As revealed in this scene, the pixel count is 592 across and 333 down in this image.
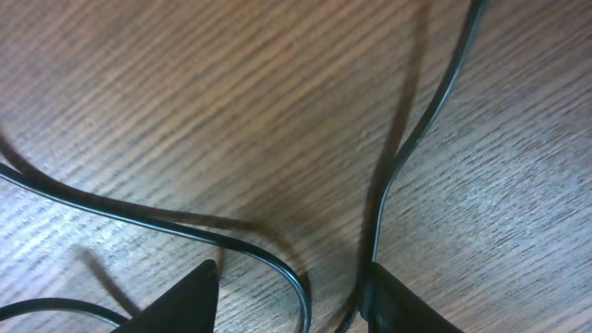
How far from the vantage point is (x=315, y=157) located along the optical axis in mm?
96

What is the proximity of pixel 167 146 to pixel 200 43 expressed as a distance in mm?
33

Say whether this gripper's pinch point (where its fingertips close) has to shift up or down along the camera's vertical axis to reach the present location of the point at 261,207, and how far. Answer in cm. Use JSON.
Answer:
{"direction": "up", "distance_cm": 2.1}

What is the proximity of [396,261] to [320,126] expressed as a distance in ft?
0.18

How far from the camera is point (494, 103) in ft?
0.31

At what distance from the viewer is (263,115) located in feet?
0.30

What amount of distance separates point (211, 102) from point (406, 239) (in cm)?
7.9

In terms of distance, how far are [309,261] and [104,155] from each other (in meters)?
0.07

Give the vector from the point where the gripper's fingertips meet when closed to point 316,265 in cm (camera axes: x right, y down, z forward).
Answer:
(0.8, -0.1, 0.8)

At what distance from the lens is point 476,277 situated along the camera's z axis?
0.11 meters

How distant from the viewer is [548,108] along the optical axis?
9.6cm

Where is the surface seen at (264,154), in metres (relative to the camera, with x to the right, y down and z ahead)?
(-0.009, -0.003, 0.095)

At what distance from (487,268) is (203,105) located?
4.43 inches

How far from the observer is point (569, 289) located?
109mm

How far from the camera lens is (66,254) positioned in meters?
0.10

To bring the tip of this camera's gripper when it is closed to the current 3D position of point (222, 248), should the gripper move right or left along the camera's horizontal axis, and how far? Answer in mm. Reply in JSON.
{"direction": "left", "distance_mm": 23}

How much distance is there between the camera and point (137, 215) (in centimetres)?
9.7

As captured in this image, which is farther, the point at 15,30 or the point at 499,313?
the point at 499,313

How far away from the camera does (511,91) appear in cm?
9.5

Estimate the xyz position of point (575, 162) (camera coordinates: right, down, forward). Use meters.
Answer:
(0.095, -0.001, 0.100)

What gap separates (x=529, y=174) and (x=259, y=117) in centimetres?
9.2

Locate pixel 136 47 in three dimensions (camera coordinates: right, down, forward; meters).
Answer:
(-0.046, -0.035, 0.088)

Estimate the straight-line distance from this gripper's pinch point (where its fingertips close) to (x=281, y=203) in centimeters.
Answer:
2.3
